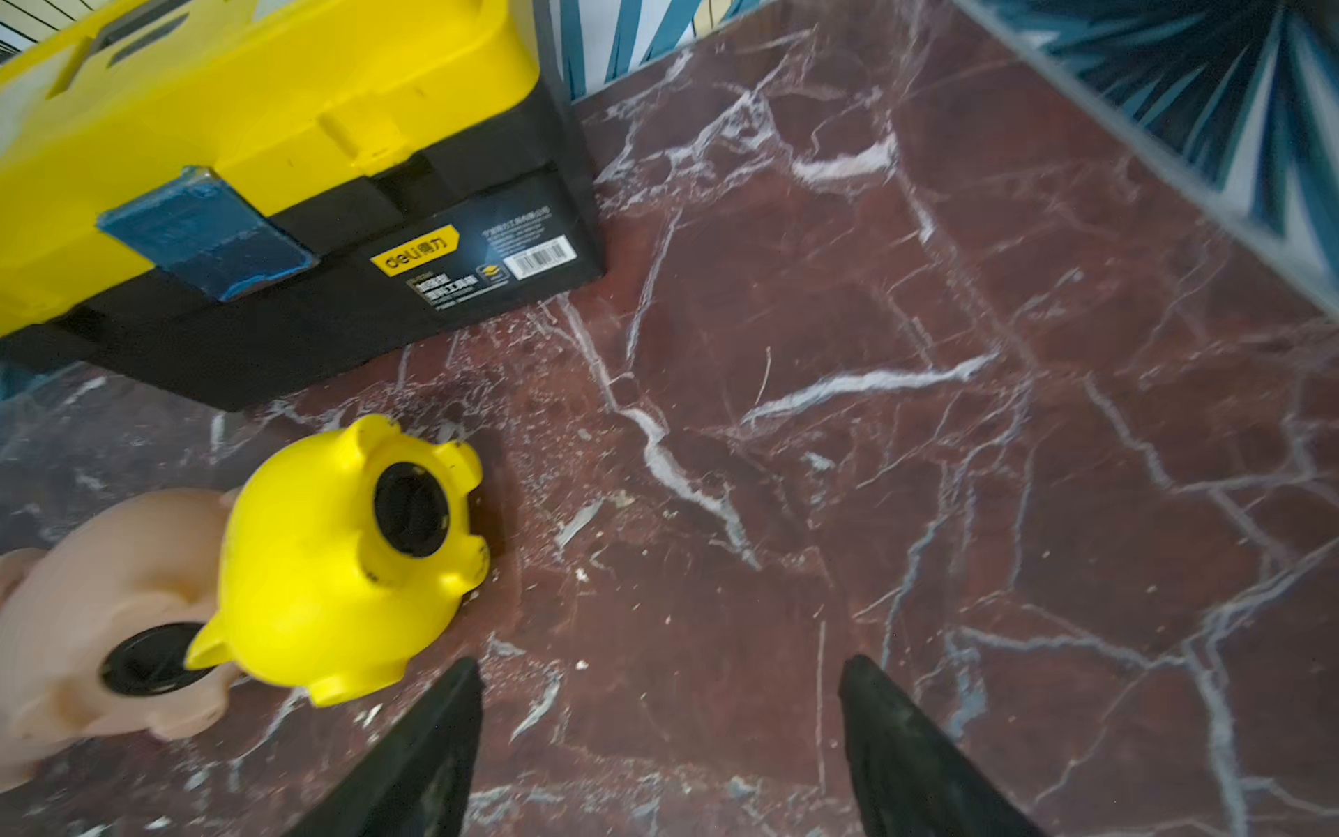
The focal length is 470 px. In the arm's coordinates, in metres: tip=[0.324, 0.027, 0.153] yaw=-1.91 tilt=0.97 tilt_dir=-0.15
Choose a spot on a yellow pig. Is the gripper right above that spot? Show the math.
Yellow pig: pixel (319, 566)
Where the gripper would land: (742, 678)
Error right in the image ≈ -0.156 m
Error up in the image ≈ 0.037 m
Image right, in the arm's axes = (cos(yaw), sin(yaw)) = (cos(-1.91), sin(-1.91)) = (-0.333, -0.943)
Image up, in the arm's axes = (-sin(yaw), cos(yaw)) = (0.943, -0.333)
Move = error right × image right + error up × image up = -0.156 × (-0.333, -0.943) + 0.037 × (0.943, -0.333) = (0.087, 0.135) m
Target = tip + move = (0.324, 0.027) + (0.087, 0.135) = (0.411, 0.162) m
Length of the move = √(0.087² + 0.135²) = 0.161 m
Lined up (within 0.02 m)? 0.161 ≥ 0.02, so no
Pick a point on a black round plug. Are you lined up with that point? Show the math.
Black round plug: pixel (409, 510)
Where the gripper would land: (742, 678)
Error right in the image ≈ -0.147 m
Error up in the image ≈ 0.066 m
Image right, in the arm's axes = (cos(yaw), sin(yaw)) = (cos(-1.91), sin(-1.91)) = (-0.333, -0.943)
Image up, in the arm's axes = (-sin(yaw), cos(yaw)) = (0.943, -0.333)
Move = error right × image right + error up × image up = -0.147 × (-0.333, -0.943) + 0.066 × (0.943, -0.333) = (0.111, 0.117) m
Target = tip + move = (0.324, 0.027) + (0.111, 0.117) = (0.435, 0.144) m
Length of the move = √(0.111² + 0.117²) = 0.161 m
Lined up (within 0.02 m)? 0.161 ≥ 0.02, so no
